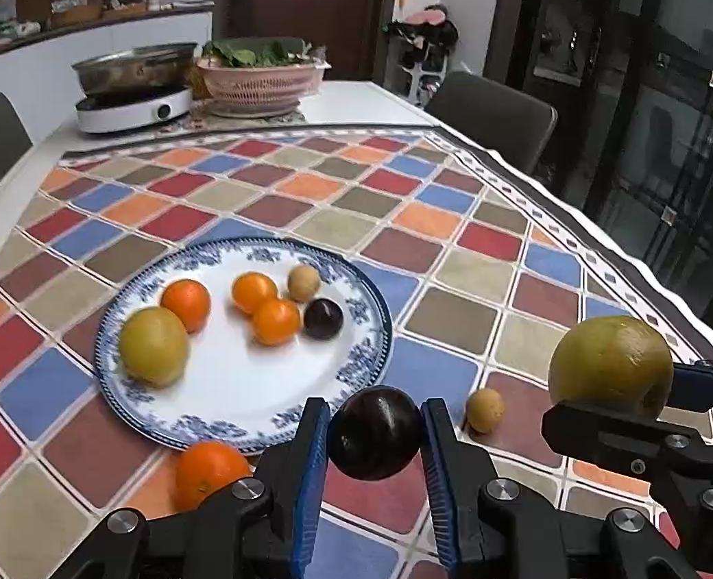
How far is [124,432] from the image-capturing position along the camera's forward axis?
22.3cm

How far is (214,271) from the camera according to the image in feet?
1.144

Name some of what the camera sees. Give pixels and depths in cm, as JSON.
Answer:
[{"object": "white cooker", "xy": [136, 102], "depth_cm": 63.1}, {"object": "small tan fruit", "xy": [485, 410], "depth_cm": 24.0}, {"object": "dark plum", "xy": [375, 431], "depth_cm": 10.5}, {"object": "tablecloth", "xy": [618, 277], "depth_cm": 42.4}, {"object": "blue-and-white plate", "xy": [366, 349], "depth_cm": 28.5}]

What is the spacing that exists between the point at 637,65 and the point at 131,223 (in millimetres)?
1552

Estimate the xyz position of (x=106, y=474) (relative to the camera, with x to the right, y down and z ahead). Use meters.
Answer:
(-0.148, 0.106, 0.198)

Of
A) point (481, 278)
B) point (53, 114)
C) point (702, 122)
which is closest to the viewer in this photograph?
point (481, 278)

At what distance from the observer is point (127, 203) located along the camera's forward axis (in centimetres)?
45.2

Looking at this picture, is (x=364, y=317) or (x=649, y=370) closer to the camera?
(x=649, y=370)

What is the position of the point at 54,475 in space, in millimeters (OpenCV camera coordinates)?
(-185, 109, 188)

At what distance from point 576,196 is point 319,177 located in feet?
4.645

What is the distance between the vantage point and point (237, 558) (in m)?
0.060

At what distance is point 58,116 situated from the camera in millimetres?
1455

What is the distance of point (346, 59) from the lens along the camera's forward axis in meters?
2.231

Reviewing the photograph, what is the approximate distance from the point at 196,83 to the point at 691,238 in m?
1.470

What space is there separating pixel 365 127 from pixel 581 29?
2.342 meters

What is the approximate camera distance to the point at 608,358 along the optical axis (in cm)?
12.0

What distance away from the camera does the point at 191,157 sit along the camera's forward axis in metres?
0.577

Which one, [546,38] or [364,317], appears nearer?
[364,317]
